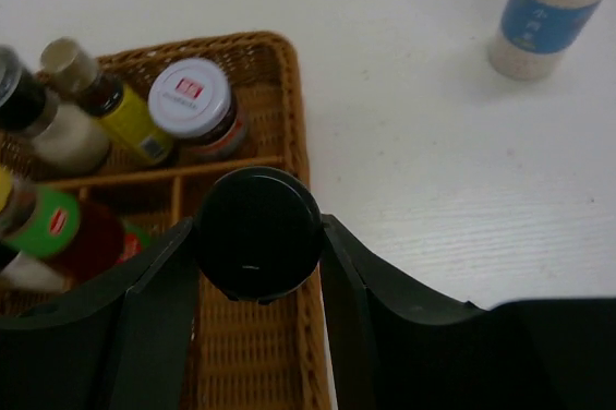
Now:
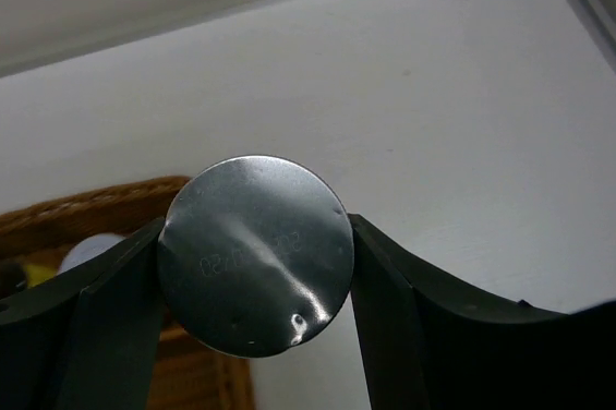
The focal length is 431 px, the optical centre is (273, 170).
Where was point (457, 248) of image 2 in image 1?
[537, 131]
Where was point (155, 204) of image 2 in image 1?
[237, 55]
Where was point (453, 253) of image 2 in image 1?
[532, 135]
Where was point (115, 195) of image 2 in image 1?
[202, 45]
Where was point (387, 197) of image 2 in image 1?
[468, 81]
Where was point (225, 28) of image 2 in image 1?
out of view
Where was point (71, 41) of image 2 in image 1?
out of view
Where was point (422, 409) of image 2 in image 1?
on the gripper
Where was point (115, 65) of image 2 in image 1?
out of view
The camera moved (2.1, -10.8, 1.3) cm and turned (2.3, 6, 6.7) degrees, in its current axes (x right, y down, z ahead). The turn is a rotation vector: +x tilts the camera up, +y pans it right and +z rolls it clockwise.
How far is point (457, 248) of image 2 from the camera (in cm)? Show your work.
Match in image 1: (537, 131)
Lens distortion: small
Without the rotation = (537, 131) rotated by (-2.3, -6, -6.7) degrees = (473, 124)
Shift in y = 124 - 248 = -124 px
Pixels from centre = 124 - 170 = -46 px
Depth = (focal length · move down - pixels from centre · move ahead) / shift = (431 · (-10.8) - (-46) · 1.3) / (-124) = (-4654.8 - (-59.8)) / (-124) = -4595 / (-124) = 37.1 cm
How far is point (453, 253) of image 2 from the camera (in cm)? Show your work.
Match in image 1: (532, 135)
Lens distortion: small
Without the rotation = (532, 135) rotated by (-2.3, -6, -6.7) degrees = (469, 128)
Shift in y = 128 - 253 = -125 px
Pixels from centre = 128 - 170 = -42 px
Depth = (focal length · move down - pixels from centre · move ahead) / shift = (431 · (-10.8) - (-42) · 1.3) / (-125) = (-4654.8 - (-54.6)) / (-125) = -4600.2 / (-125) = 36.8 cm
